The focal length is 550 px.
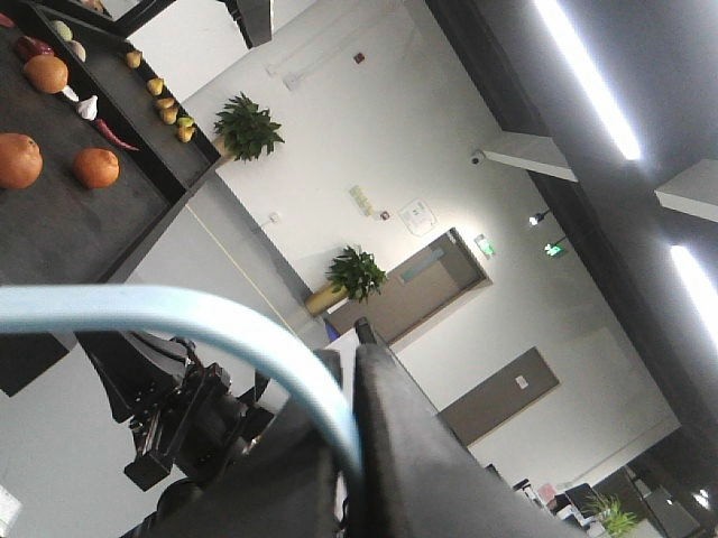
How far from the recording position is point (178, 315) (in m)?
0.073

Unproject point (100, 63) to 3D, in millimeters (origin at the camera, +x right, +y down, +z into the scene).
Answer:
(-937, -710, 2146)

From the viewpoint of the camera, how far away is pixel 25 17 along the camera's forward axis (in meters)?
1.555

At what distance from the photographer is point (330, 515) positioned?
6.2 centimetres

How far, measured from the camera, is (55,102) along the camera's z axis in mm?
1454

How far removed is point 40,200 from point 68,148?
333 mm

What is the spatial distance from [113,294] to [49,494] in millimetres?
1876

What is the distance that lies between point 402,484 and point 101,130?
172.9cm

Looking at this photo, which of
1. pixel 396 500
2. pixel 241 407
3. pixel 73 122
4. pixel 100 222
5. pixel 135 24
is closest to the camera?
pixel 396 500

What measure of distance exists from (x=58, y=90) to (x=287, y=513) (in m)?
1.602

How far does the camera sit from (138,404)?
41.5cm

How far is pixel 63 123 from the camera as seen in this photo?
1.406 m

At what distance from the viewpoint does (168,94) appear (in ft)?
8.811

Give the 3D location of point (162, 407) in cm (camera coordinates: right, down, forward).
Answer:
(-13.4, 11.8, 41.1)

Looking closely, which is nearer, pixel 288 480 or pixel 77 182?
pixel 288 480

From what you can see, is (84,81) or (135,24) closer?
(84,81)

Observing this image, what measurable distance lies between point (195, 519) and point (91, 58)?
230.6 centimetres

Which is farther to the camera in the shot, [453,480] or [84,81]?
[84,81]

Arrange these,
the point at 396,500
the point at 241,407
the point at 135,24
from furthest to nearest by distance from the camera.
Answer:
the point at 135,24 > the point at 241,407 > the point at 396,500

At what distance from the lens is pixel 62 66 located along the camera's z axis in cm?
140.9

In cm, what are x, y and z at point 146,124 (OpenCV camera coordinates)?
(-76.5, -47.4, 215.4)

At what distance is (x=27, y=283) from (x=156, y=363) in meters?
0.562

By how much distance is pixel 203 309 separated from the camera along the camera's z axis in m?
0.075
